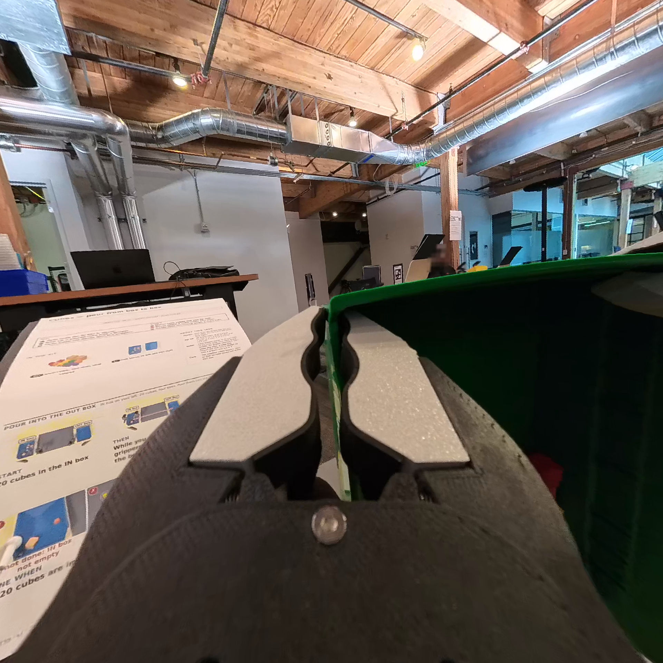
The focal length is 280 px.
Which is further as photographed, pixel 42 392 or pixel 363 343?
pixel 42 392

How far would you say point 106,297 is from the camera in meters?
1.407

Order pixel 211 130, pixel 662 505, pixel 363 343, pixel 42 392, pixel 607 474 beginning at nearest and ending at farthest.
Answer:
pixel 363 343, pixel 662 505, pixel 607 474, pixel 42 392, pixel 211 130

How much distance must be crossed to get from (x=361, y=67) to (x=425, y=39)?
0.696m

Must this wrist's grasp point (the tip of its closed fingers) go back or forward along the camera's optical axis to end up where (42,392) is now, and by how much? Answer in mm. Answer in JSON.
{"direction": "forward", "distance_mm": 178}

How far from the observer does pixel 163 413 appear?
0.338 m

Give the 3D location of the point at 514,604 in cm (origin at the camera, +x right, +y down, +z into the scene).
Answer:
(2.7, 4.0, 4.1)

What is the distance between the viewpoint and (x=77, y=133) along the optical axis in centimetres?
224.9

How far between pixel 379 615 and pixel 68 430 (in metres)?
0.397

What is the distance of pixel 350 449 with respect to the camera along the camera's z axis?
7.2cm

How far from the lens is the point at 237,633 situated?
1.50 inches

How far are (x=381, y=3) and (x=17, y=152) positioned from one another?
3673 mm

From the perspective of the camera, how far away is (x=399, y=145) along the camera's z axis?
389.4 cm

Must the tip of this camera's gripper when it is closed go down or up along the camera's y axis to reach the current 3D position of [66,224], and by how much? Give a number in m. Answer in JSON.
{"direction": "up", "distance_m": 1.110}

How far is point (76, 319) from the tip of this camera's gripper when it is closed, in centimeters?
52.0

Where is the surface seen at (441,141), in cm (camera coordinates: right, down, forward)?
(148.1, -256.4, 374.6)

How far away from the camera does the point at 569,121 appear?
3.155 m

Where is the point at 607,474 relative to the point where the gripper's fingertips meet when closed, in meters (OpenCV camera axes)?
(0.192, 0.110, 0.050)

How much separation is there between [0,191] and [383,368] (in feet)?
9.248

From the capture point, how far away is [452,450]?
2.57 inches

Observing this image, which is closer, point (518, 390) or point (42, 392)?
point (518, 390)

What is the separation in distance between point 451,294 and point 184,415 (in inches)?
7.34

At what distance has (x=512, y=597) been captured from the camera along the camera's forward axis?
0.135 ft

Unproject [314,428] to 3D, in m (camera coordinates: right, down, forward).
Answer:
(-0.004, 0.026, 0.074)

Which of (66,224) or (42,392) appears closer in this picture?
(42,392)

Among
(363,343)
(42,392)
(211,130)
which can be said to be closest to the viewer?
(363,343)

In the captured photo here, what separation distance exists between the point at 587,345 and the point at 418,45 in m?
3.871
